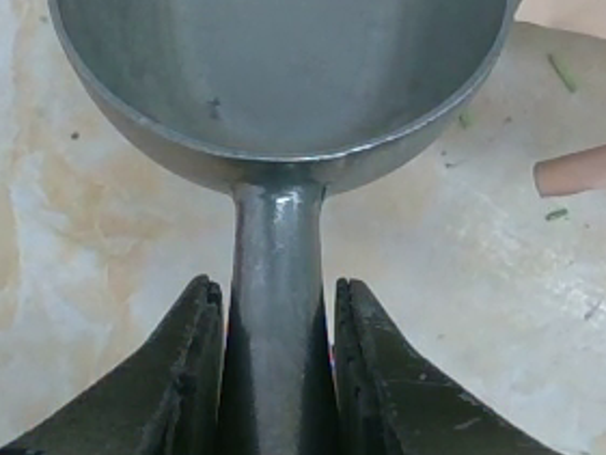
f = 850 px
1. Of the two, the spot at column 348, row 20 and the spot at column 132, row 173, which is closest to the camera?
The spot at column 348, row 20
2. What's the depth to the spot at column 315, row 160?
About 12.9 cm
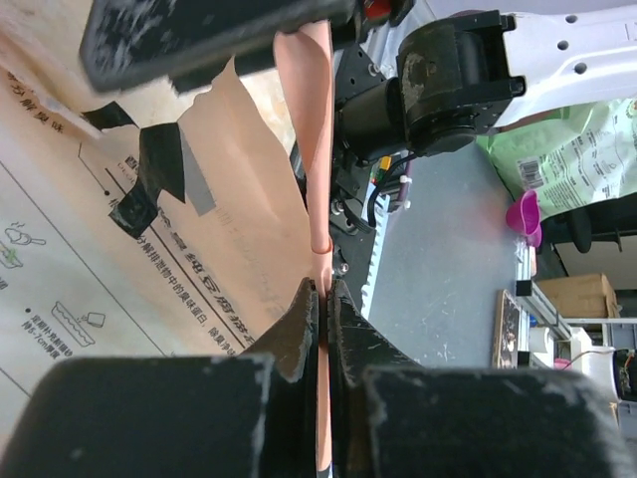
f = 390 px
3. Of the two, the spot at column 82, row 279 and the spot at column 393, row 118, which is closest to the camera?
The spot at column 82, row 279
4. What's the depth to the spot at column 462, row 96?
About 26.1 cm
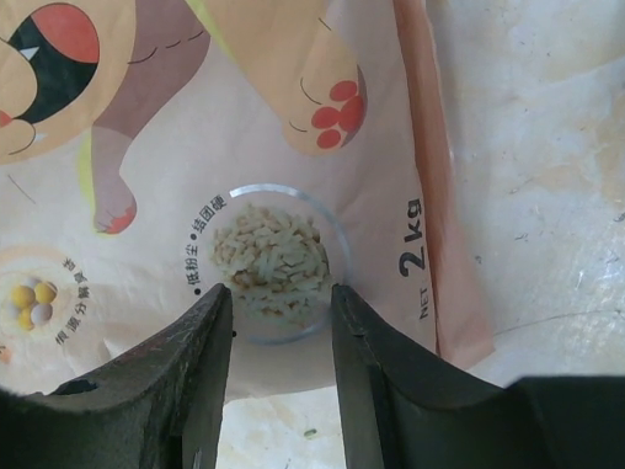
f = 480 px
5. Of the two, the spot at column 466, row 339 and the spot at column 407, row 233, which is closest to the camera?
The spot at column 407, row 233
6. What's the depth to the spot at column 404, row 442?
About 6.2 cm
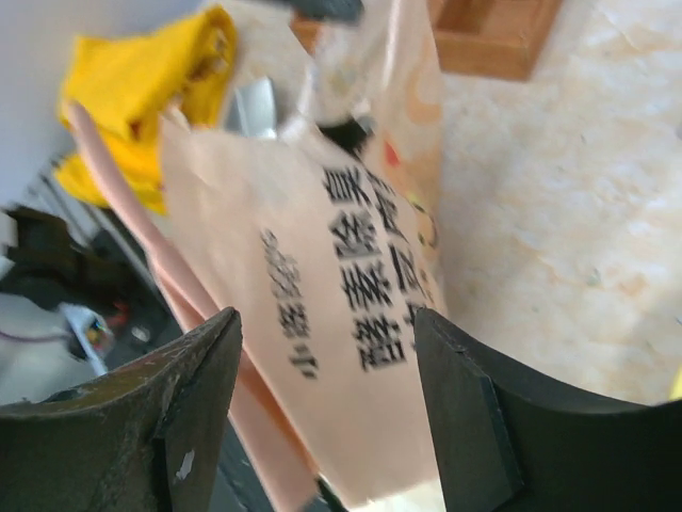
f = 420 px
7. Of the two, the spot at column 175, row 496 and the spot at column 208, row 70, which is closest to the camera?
The spot at column 175, row 496
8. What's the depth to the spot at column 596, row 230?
About 32.0 cm
